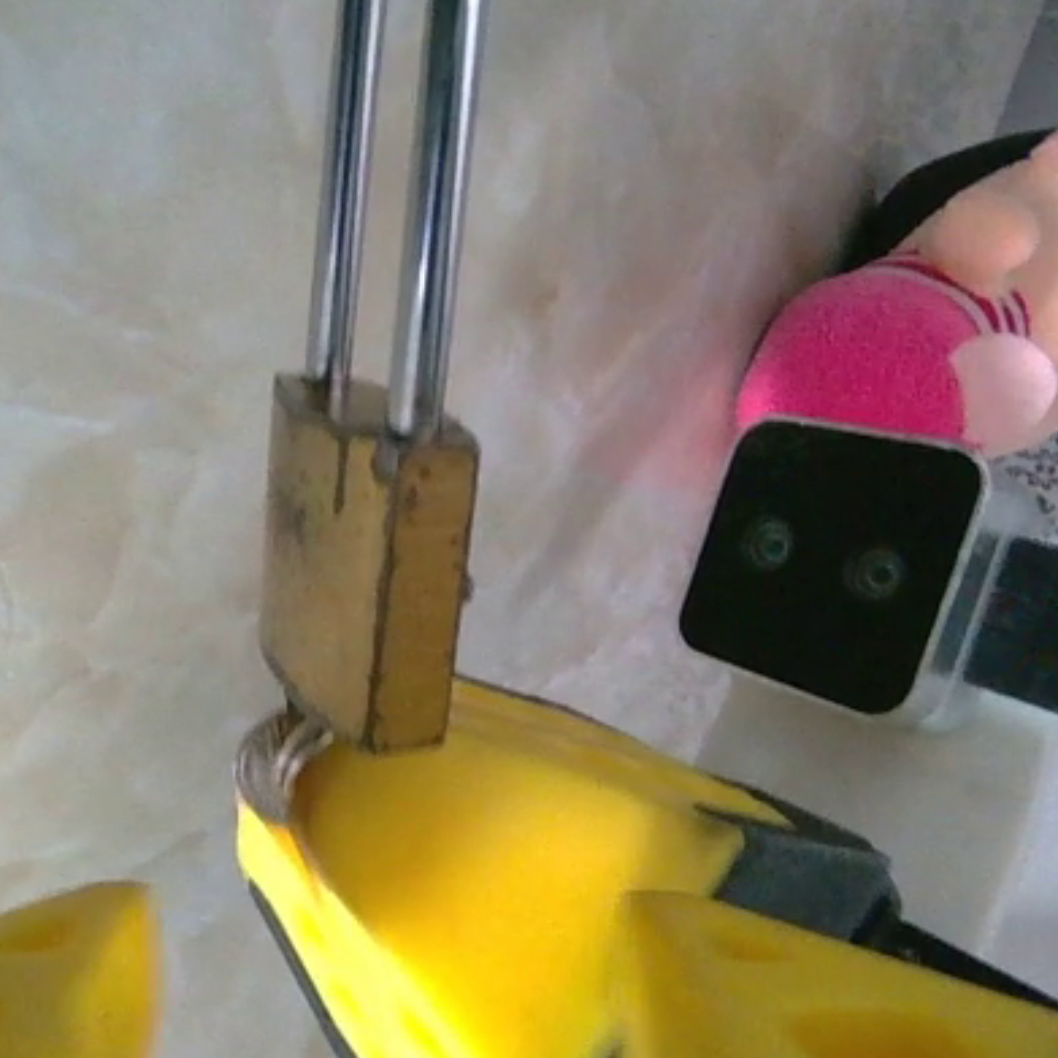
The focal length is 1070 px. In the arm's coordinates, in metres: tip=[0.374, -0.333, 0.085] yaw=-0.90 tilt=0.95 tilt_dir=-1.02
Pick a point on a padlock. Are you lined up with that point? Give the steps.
Padlock: pixel (374, 569)
Going straight down, the gripper lands at: (386, 938)
Error right in the picture: about 0.004 m
Error up in the picture: about 0.035 m
Picture right, in the arm's axes = (cos(yaw), sin(yaw)) = (cos(-0.90), sin(-0.90)) = (0.622, -0.783)
Picture up, in the arm's axes = (-sin(yaw), cos(yaw)) = (0.783, 0.622)
Move = error right * picture right + error up * picture up = 0.004 * (0.622, -0.783) + 0.035 * (0.783, 0.622) = (0.030, 0.019) m
New position = tip + move = (0.374, -0.333) + (0.030, 0.019) = (0.404, -0.314) m
Distance to move = sqrt(0.030^2 + 0.019^2) = 0.036 m
Lined up (within 0.02 m)? 0.036 >= 0.02, so no
